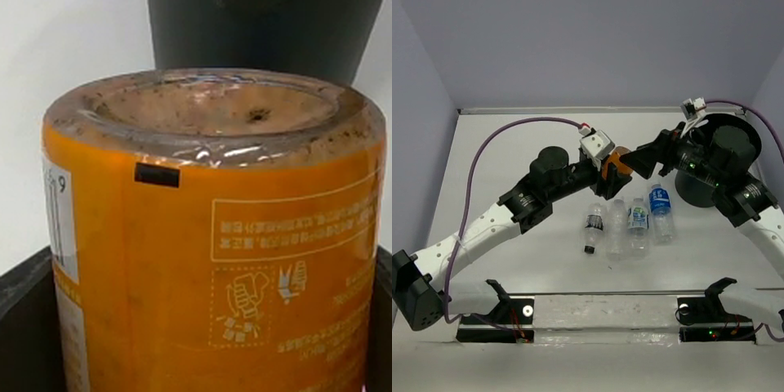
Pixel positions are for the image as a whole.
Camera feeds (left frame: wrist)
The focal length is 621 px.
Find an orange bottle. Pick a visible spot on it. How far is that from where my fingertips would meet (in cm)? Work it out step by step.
Where the fingertips would meet: at (221, 251), depth ≈ 14.9 cm
Orange bottle: at (218, 302), depth ≈ 9.7 cm
Forward = object depth - fingertip depth = 9.7 - 14.9 = -5.2 cm
Right of the fingertips ≈ 0.2 cm
Down from the fingertips ≈ 0.2 cm
Total distance = √(forward² + right² + down²) = √((-5.2)² + 0.2² + 0.2²) = 5.2 cm
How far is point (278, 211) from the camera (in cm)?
9.3
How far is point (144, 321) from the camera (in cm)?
9.9
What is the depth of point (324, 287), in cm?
10.2
